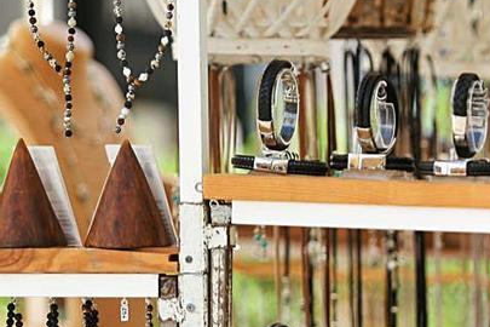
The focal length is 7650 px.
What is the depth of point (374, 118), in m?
6.642
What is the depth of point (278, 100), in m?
6.645
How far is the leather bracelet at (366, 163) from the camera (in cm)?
664.0
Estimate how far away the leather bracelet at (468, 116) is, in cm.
661.9
